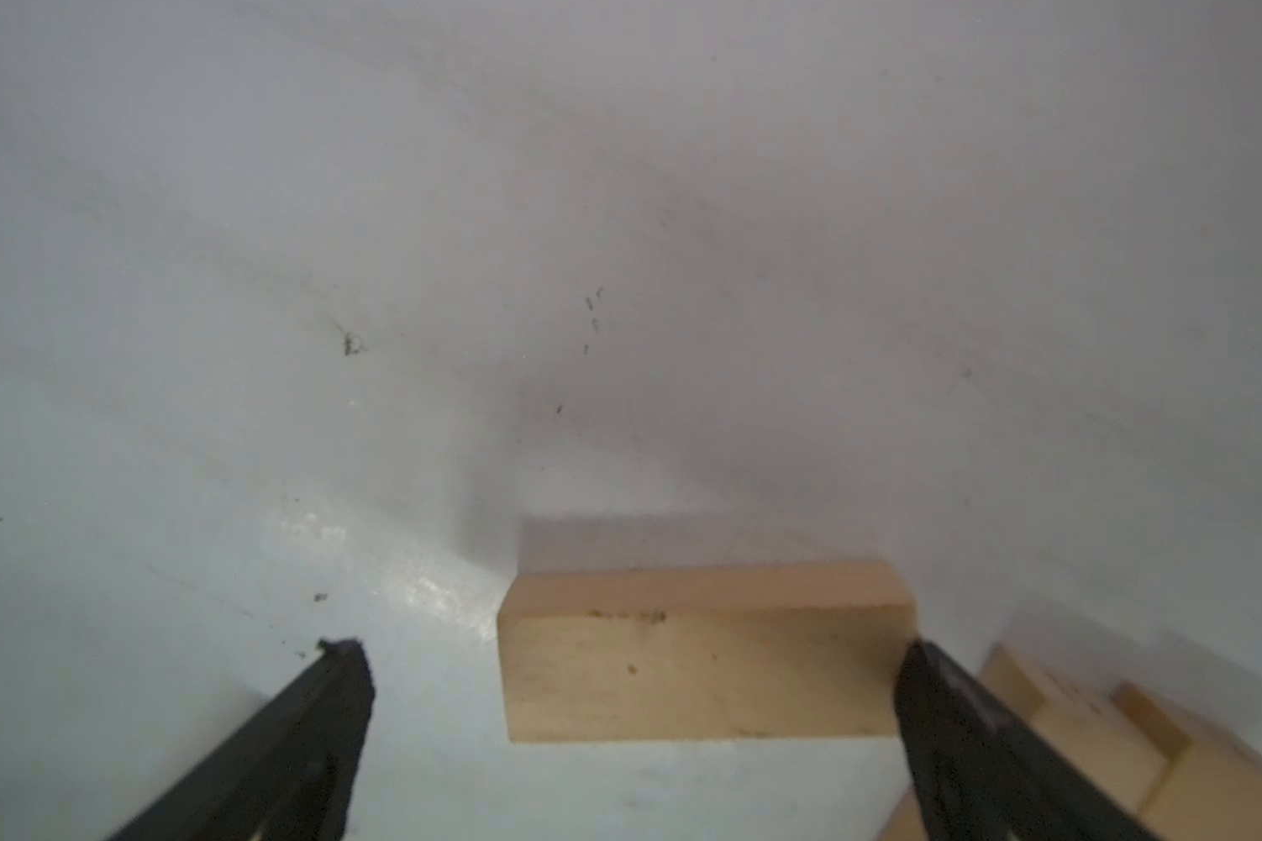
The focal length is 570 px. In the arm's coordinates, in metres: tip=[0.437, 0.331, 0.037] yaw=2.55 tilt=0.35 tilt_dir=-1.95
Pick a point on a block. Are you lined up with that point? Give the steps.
Block: at (680, 653)
Going straight down, the gripper lands at: (629, 640)
Error right in the picture ≈ 0.010 m
Error up in the picture ≈ -0.002 m
Picture right, in the arm's axes = (cos(yaw), sin(yaw)) = (cos(2.55), sin(2.55)) = (-0.830, 0.558)
Picture up, in the arm's axes = (-sin(yaw), cos(yaw)) = (-0.558, -0.830)
Move = error right * picture right + error up * picture up = 0.010 * (-0.830, 0.558) + (-0.002) * (-0.558, -0.830) = (-0.007, 0.007) m
New position = tip + move = (0.437, 0.331) + (-0.007, 0.007) = (0.430, 0.338) m
Length of the move = sqrt((-0.007)^2 + 0.007^2) = 0.010 m
Lined up (within 0.02 m)? 0.010 < 0.02, so yes
